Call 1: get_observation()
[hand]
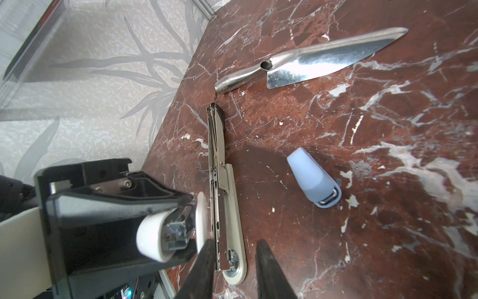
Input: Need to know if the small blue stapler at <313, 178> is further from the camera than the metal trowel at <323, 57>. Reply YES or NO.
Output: NO
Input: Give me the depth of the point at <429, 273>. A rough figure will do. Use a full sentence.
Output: The z-distance from the camera to the point at <429, 273> is 12 cm.
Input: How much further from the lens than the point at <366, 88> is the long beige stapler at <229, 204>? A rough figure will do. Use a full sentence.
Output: The depth of the long beige stapler at <229, 204> minus the depth of the point at <366, 88> comes out to 6 cm.
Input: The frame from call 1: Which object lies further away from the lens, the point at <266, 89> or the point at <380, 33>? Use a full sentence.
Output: Between the point at <266, 89> and the point at <380, 33>, the one lying at greater depth is the point at <266, 89>.
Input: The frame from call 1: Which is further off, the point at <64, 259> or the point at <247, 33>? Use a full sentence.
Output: Of the point at <64, 259> and the point at <247, 33>, the camera is farther from the point at <247, 33>.
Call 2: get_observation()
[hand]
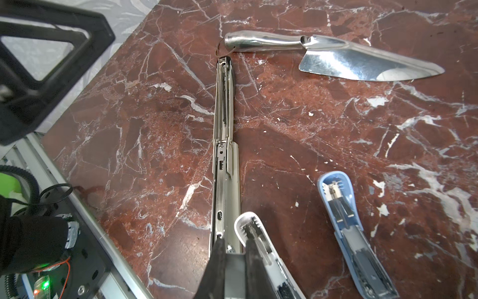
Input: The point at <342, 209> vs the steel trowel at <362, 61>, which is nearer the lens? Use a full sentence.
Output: Out of the point at <342, 209> and the steel trowel at <362, 61>, closest to the camera is the point at <342, 209>.
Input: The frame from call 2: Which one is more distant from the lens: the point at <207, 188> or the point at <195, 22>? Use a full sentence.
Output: Given the point at <207, 188> and the point at <195, 22>, the farther one from the lens is the point at <195, 22>.
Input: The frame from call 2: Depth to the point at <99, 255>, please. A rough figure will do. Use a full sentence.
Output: The picture puts the point at <99, 255> at a depth of 23 cm.
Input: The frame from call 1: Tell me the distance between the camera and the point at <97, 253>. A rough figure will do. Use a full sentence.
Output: The point at <97, 253> appears at a camera distance of 12 cm.
